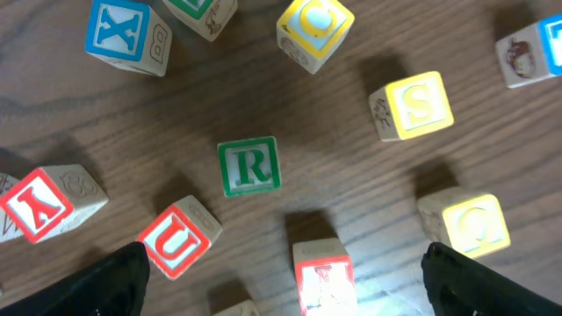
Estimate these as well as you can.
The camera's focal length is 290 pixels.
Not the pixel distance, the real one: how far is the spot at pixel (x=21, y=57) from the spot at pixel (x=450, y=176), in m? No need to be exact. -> About 0.28 m
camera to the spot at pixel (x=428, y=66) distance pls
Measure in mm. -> About 176 mm
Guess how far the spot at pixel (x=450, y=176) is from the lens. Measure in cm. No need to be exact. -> About 18 cm
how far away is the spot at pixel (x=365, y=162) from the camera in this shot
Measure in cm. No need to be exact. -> About 18 cm
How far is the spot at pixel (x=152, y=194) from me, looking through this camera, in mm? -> About 179 mm
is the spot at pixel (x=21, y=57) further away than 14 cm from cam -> Yes
